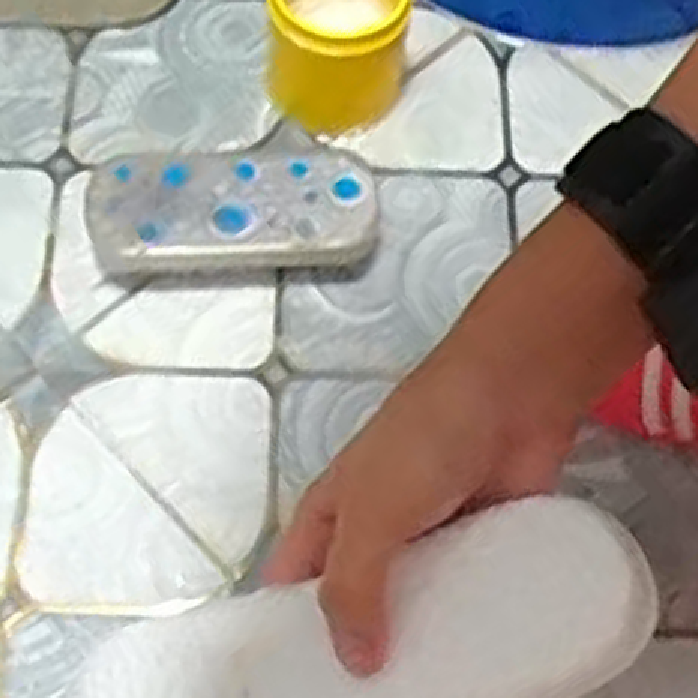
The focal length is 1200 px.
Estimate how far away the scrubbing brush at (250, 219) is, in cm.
53.7
